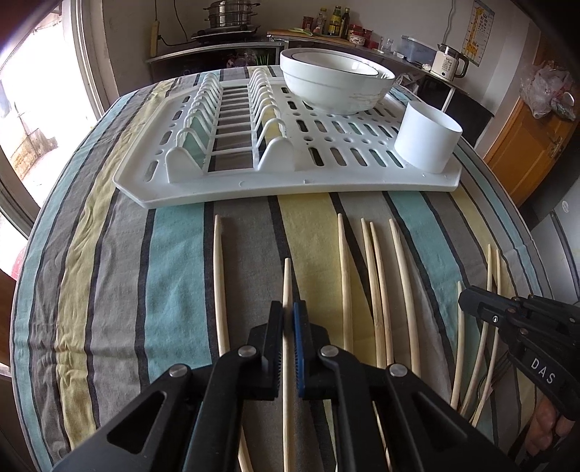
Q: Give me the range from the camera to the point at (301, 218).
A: 16.5 centimeters or so.
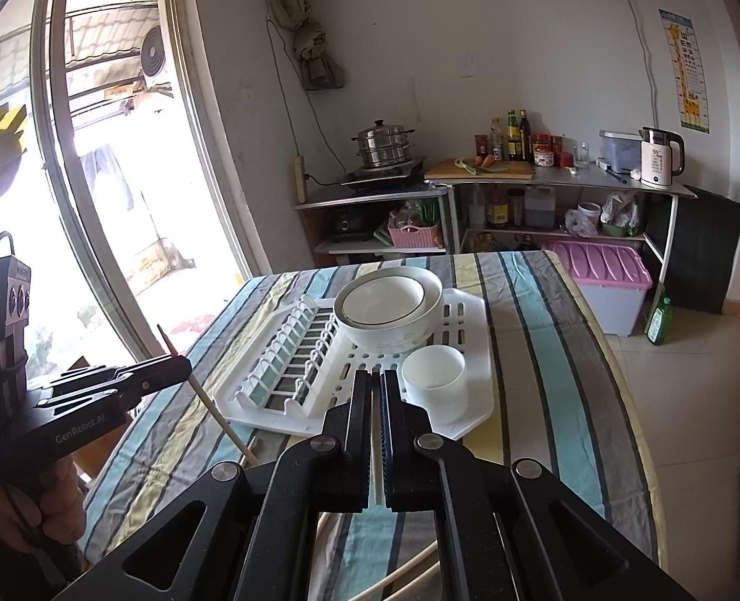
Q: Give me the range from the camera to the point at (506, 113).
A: 124.3 centimeters or so.
